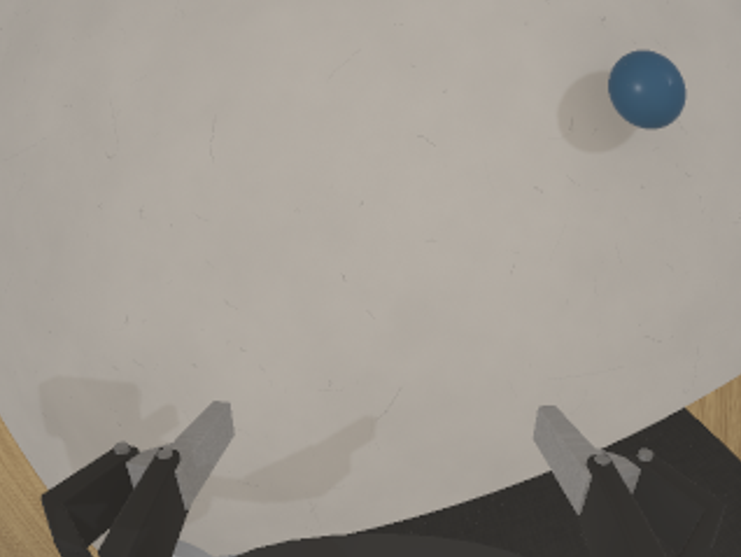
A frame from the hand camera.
Q: How far would the fingers have to move in a straight line to touch the ball (centimetres)?
A: around 17.8 centimetres
Q: How far would the fingers have to move in a straight line to touch pixel 175,96 (centimetres)?
A: around 19.1 centimetres
Q: How far would the fingers have to move in a straight line to touch pixel 364,203 (centimetres)?
A: around 10.7 centimetres
